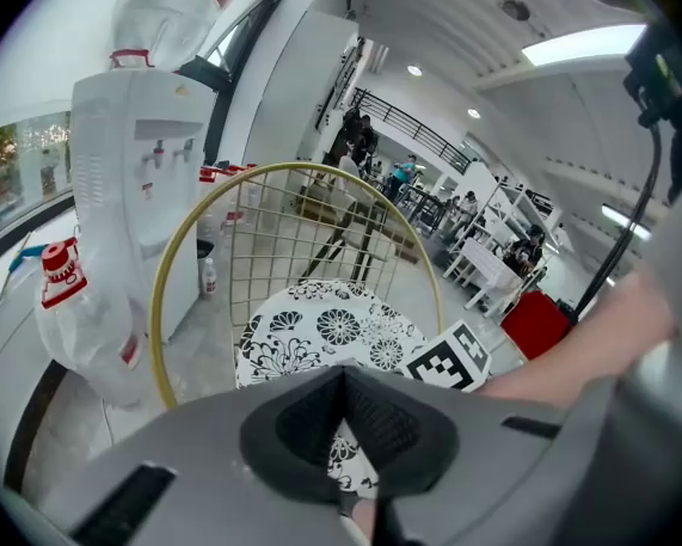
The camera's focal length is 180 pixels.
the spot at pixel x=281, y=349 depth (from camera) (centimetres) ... 28
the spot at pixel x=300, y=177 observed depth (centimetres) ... 173
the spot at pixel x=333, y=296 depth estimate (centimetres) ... 40
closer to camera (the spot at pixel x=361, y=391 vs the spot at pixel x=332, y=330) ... spot at pixel x=361, y=391
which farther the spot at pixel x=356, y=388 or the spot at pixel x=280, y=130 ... spot at pixel x=280, y=130
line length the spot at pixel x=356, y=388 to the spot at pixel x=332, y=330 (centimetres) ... 29
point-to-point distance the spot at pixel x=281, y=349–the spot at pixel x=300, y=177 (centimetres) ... 186
